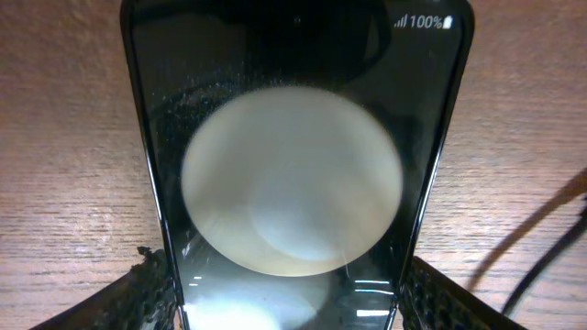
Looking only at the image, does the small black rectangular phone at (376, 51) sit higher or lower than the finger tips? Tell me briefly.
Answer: In the image, the small black rectangular phone at (376, 51) appears higher than the finger tips.
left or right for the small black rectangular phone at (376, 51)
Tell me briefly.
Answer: I'm going with right.
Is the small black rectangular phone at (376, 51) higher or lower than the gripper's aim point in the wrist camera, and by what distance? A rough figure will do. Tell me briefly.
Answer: 66 millimetres up in the wrist view.
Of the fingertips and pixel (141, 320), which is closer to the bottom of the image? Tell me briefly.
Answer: Pixel (141, 320) is nearer the bottom of the image than the fingertips.
